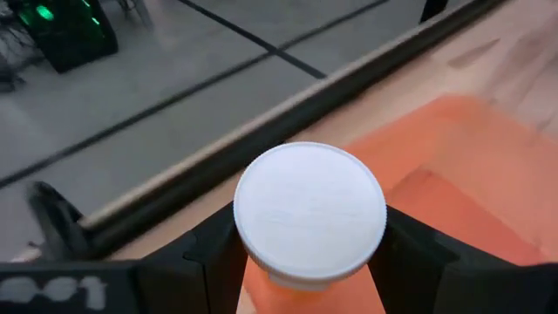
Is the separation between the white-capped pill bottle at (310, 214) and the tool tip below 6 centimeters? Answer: Yes.
